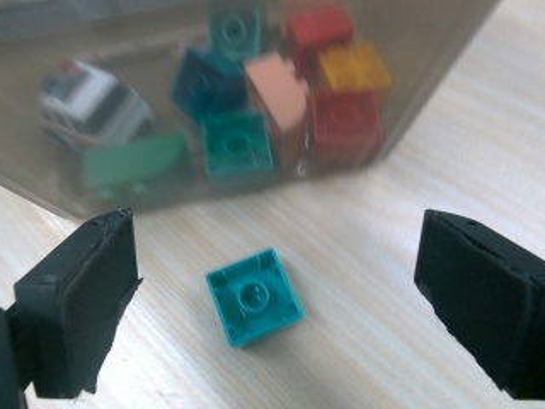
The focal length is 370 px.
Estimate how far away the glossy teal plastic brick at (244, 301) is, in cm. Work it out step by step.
Real span ~ 3.2 cm
Edges: (218, 312), (288, 284)
Apparent span = sqrt((288 - 218)**2 + (312 - 284)**2) = 75 px
Depth = focal length * real span / apparent span = 370 * 3.2 / 75 = 15.8 cm
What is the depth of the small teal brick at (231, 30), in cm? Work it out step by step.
Real span ~ 1.3 cm
Edges: (210, 30), (261, 30)
Apparent span = 261 - 210 = 51 px
Depth = focal length * real span / apparent span = 370 * 1.3 / 51 = 9.4 cm
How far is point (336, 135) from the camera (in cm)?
15.4
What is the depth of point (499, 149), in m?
0.198
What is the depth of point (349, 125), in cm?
14.9
